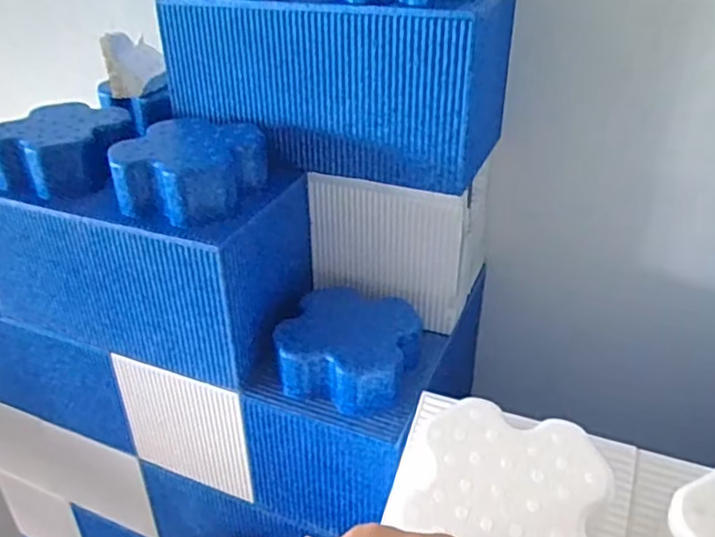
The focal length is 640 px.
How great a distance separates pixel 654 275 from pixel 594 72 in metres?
0.220

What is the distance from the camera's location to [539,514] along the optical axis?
385 mm

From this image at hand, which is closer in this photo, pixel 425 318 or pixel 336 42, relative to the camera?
pixel 336 42

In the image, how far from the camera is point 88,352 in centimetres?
64.7

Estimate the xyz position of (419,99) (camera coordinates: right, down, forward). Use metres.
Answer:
(0.051, -0.140, 0.532)

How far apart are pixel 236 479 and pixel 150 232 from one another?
28.0 centimetres

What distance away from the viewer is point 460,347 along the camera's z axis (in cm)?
82.2

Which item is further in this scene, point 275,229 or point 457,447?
point 275,229

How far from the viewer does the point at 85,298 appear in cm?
59.3

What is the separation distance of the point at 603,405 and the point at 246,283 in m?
0.464

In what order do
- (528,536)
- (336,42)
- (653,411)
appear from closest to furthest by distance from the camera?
(528,536), (336,42), (653,411)

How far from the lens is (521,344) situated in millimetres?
787

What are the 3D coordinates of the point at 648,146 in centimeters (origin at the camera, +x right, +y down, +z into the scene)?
(27.7, -11.6, 62.5)

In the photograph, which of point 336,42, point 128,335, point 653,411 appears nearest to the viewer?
point 336,42

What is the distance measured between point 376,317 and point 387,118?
0.176 meters

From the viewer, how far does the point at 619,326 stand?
2.377 feet

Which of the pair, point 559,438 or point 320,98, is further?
point 320,98

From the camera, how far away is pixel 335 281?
2.173 ft

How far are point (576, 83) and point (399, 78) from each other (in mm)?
200

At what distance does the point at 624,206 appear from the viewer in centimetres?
66.3

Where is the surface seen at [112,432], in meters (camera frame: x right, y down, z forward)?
(-0.273, 0.182, 0.695)

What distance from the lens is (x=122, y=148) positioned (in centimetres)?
52.7

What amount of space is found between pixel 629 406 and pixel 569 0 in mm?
450
